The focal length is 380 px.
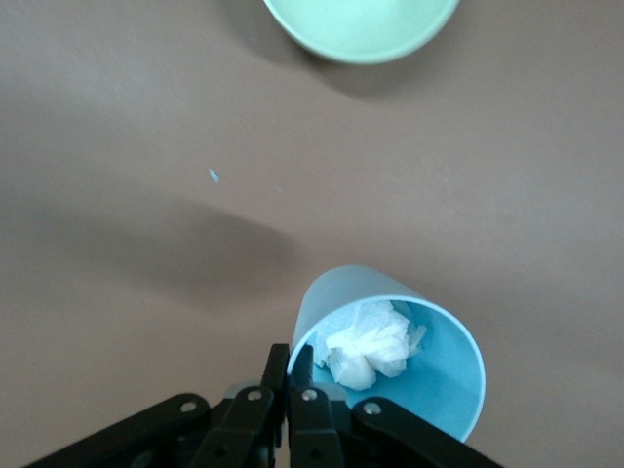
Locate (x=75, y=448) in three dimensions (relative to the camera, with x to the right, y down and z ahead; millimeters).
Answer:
(-59, 52, 93)

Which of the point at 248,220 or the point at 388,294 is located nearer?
the point at 388,294

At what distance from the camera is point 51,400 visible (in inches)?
11.83

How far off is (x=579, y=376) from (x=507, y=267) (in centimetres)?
13.7

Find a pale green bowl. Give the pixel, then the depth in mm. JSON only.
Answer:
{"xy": [361, 23], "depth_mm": 264}

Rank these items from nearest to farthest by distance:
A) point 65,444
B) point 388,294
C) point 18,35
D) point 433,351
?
1. point 388,294
2. point 433,351
3. point 18,35
4. point 65,444

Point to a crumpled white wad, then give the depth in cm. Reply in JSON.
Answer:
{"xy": [370, 343], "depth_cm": 17.7}

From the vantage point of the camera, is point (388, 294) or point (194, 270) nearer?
point (388, 294)

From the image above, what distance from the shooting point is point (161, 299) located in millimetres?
296

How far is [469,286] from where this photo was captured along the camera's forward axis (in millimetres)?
323

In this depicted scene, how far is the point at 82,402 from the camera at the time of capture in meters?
0.304

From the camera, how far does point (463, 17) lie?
28.1 cm

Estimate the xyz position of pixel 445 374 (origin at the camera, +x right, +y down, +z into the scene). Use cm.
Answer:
(5.5, 5.8, 16.0)

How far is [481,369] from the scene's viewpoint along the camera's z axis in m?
0.136

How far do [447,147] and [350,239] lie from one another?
105 millimetres

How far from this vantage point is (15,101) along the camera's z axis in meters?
0.260

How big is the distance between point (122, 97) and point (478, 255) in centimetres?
30.3

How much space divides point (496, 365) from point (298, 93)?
0.290 m

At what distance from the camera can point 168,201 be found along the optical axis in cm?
28.3
